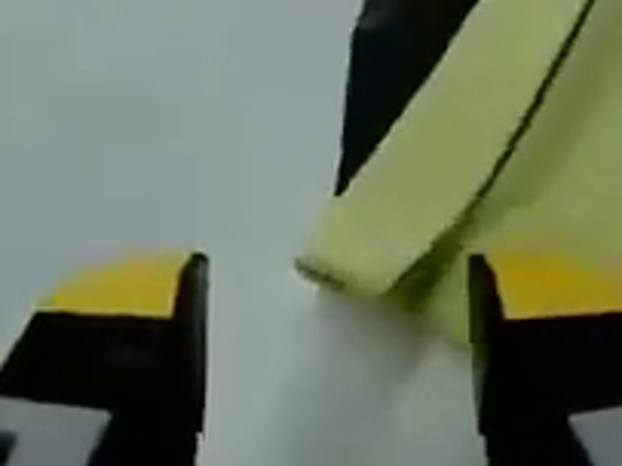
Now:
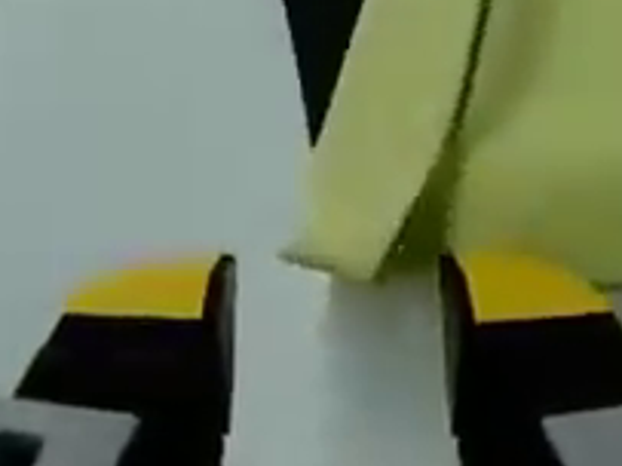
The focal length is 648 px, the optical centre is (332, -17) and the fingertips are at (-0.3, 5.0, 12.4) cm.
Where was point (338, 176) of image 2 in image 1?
[358, 213]
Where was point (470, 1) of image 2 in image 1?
[510, 113]
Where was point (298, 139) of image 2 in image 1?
[325, 174]
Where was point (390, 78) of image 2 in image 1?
[426, 150]
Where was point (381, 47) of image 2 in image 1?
[427, 125]
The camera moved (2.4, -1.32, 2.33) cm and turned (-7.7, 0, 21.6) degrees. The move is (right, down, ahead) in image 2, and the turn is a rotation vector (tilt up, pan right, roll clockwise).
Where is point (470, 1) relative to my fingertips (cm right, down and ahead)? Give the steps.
Same point in image 1: (510, 113)
Lens distortion: too large to triangulate
Depth: about 16.4 cm
Right of the camera = (x - centre x) * depth / focal length = (470 - 332) * 16.4 / 648 = 3.5 cm
Down from the camera = (y - centre y) * depth / focal length = (1 - (-17)) * 16.4 / 648 = 0.5 cm
From the fingertips = (right, down, depth) - fingertips = (3.5, 0.5, 16.4) - (-0.3, 5.0, 12.4) = (3.8, -4.5, 4.0) cm
If I closed now, would that point be between the fingertips? no
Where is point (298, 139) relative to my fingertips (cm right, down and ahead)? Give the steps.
Same point in image 1: (325, 174)
Lens distortion: small
Corrected for the turn = (325, 174) rotated by (7.7, 0, -21.6) degrees = (378, 74)
Shift in x = 378 - 298 = 80 px
Pixels from centre = 378 - 332 = 46 px
Depth = (focal length * move right - pixels from centre * move ahead) / shift = (648 * 2.4 - 46 * 2.33) / 80 = (1555.2 - 107.18) / 80 = 1448.02 / 80 = 18.1 cm
Right of the camera: about -1.0 cm
Down from the camera: about 4.5 cm
From the fingertips = (right, down, depth) - fingertips = (-1.0, 4.5, 18.1) - (-0.3, 5.0, 12.4) = (-0.7, -0.5, 5.7) cm
If I closed now, would that point be between the fingertips? no
